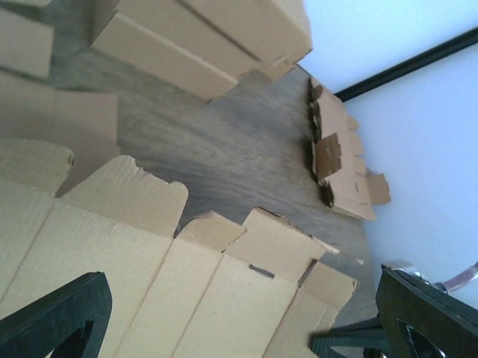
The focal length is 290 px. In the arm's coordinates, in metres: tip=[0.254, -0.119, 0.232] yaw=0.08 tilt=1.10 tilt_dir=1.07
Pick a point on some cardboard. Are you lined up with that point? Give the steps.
Cardboard: pixel (25, 39)
Spot straight below the gripper: (44, 300)
Error right in the picture ≈ -0.070 m
Error up in the picture ≈ 0.224 m
Picture right, in the arm's axes = (cos(yaw), sin(yaw)) = (cos(0.08), sin(0.08)) = (0.997, 0.080)
Picture up, in the arm's axes = (-sin(yaw), cos(yaw)) = (-0.080, 0.997)
Move = error right × picture right + error up × picture up = -0.070 × (0.997, 0.080) + 0.224 × (-0.080, 0.997) = (-0.088, 0.218) m
Target = tip + move = (0.254, -0.119) + (-0.088, 0.218) = (0.166, 0.099) m
Length of the move = √((-0.088)² + 0.218²) = 0.235 m
Lined up (within 0.02 m)? 0.235 ≥ 0.02, so no
